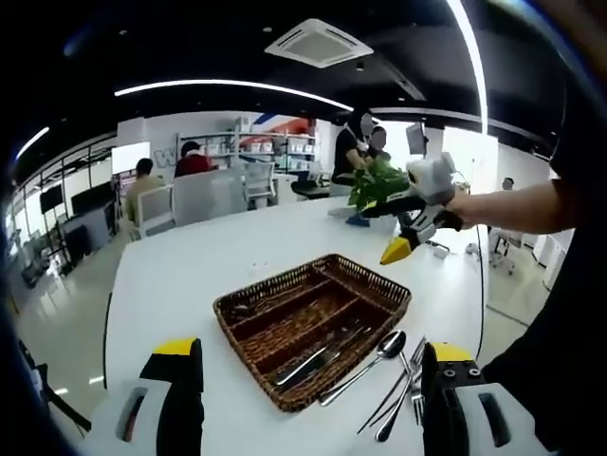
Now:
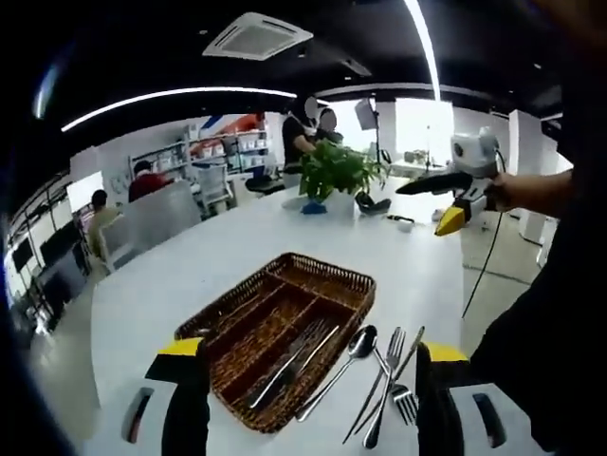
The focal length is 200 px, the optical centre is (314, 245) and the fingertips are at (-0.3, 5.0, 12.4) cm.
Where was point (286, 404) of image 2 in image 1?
[313, 387]
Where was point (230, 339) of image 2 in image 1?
[267, 320]
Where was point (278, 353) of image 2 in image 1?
[314, 340]
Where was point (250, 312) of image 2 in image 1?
[291, 299]
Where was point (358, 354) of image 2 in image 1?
[386, 355]
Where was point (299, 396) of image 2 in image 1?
[325, 382]
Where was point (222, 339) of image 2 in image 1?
[258, 319]
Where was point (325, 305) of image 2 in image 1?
[364, 306]
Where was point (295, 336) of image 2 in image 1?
[332, 328]
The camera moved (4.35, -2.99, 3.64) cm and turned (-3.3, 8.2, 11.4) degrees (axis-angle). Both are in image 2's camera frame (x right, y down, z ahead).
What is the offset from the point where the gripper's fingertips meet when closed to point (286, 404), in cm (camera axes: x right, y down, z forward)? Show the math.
In image 1: (313, 387)
Lens distortion: too large to triangulate
Depth ≈ 18.7 cm
Right of the camera ≈ -3.4 cm
Down from the camera ≈ 19.4 cm
Offset = (right, down, depth) - fingertips = (-3.4, 19.4, 18.7) - (-0.3, 5.0, 12.4) = (-3.1, 14.4, 6.3) cm
Between the fingers? no
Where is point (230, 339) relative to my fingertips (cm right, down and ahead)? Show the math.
In image 1: (267, 320)
Lens distortion: too large to triangulate
Depth ≈ 31.0 cm
Right of the camera ≈ -15.1 cm
Down from the camera ≈ 16.9 cm
Offset = (right, down, depth) - fingertips = (-15.1, 16.9, 31.0) - (-0.3, 5.0, 12.4) = (-14.8, 11.9, 18.6) cm
Between the fingers? no
